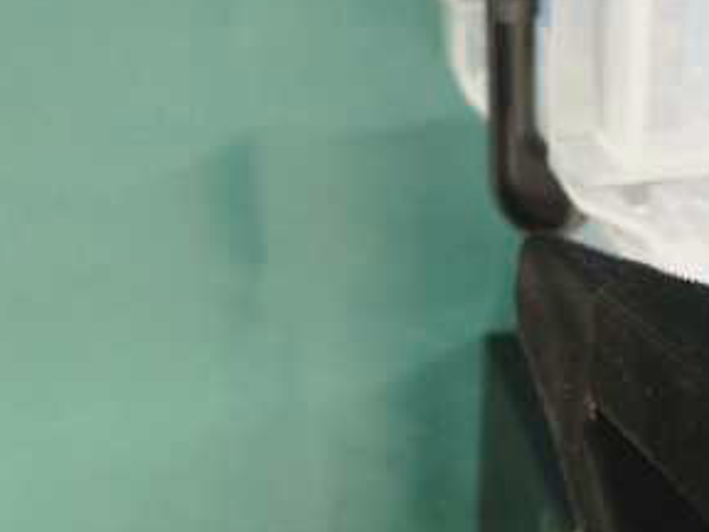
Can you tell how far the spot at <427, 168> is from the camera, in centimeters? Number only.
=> 41
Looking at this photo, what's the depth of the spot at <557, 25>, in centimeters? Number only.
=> 24
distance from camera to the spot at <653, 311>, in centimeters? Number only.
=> 14
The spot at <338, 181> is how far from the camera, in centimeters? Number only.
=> 41
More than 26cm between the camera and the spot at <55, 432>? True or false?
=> True.
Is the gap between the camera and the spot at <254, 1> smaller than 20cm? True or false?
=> False.
